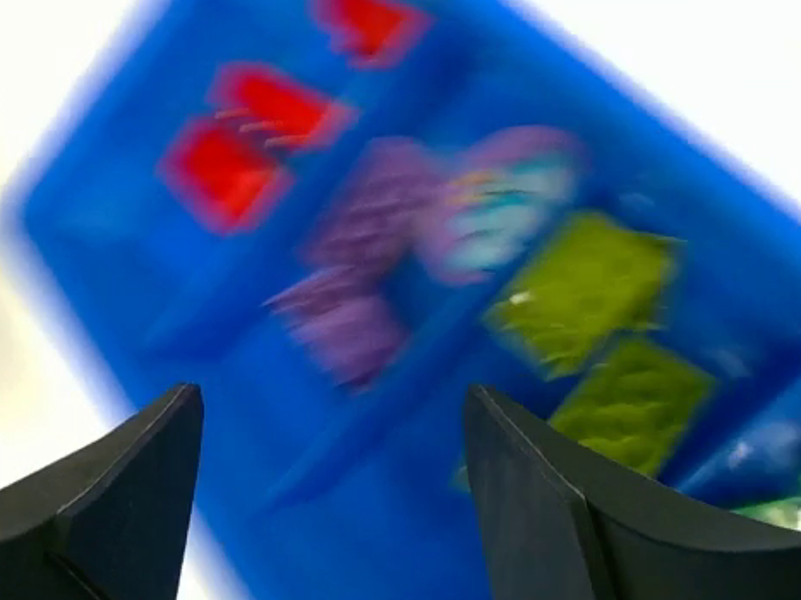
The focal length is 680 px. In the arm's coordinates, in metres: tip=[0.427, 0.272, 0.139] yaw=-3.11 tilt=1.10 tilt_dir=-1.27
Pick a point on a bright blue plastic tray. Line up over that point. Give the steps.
Bright blue plastic tray: pixel (328, 499)
Where the gripper would land: (495, 412)
Gap right in the picture ~ -0.069 m
Gap up in the picture ~ -0.036 m
Picture right, in the arm's axes = (cos(yaw), sin(yaw)) = (cos(-3.11), sin(-3.11)) = (-1.000, -0.032)
Picture up, in the arm's axes = (-sin(yaw), cos(yaw)) = (0.032, -1.000)
Move = gap right * picture right + gap up * picture up = -0.069 * (-1.000, -0.032) + (-0.036) * (0.032, -1.000) = (0.068, 0.038) m
Target = tip + move = (0.427, 0.272) + (0.068, 0.038) = (0.495, 0.310) m
Distance to move = sqrt(0.068**2 + 0.038**2) = 0.078 m
Lined up before moving (within 0.02 m)? 0.078 >= 0.02, so no
